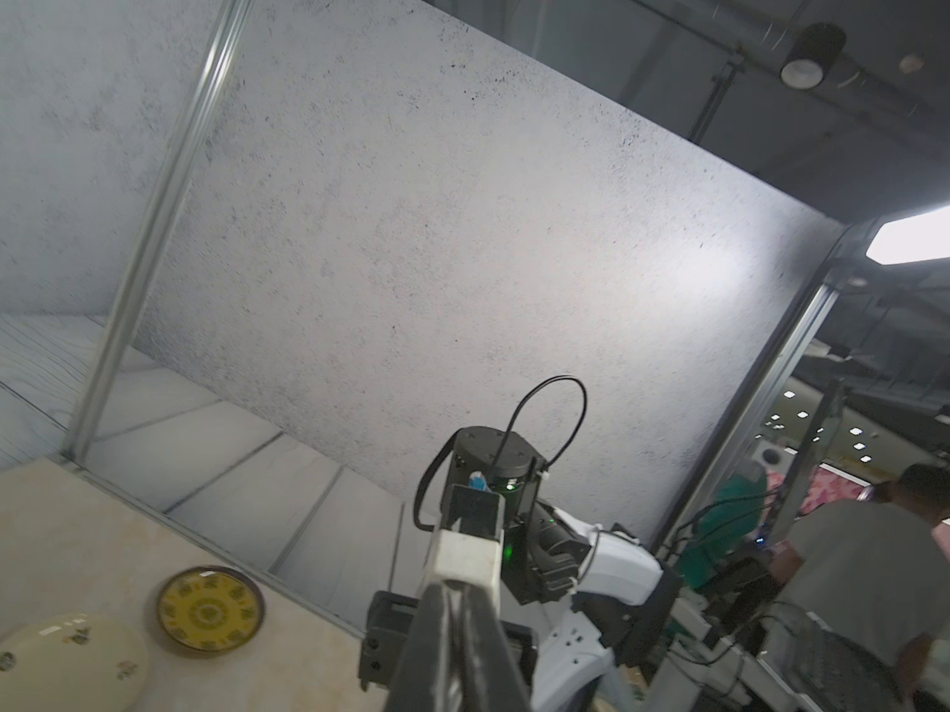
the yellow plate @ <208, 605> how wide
5.8 in.

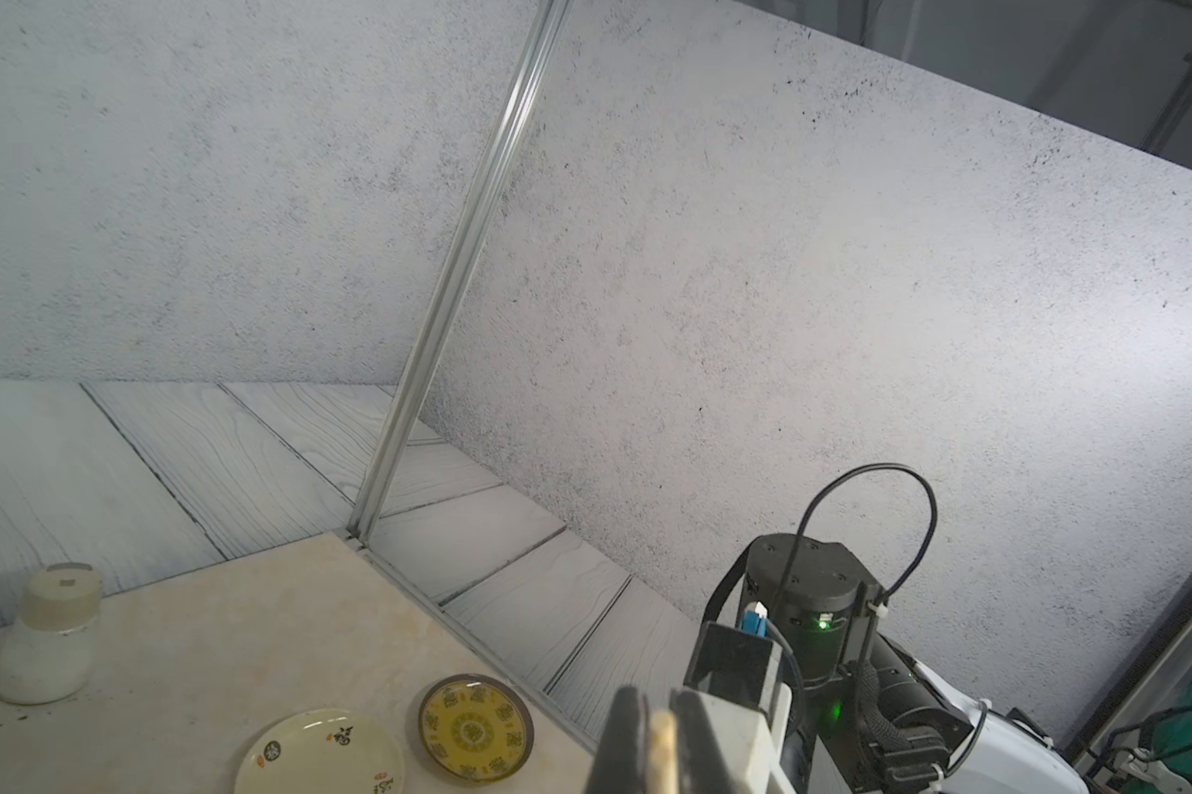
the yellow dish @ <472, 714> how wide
5.8 in.

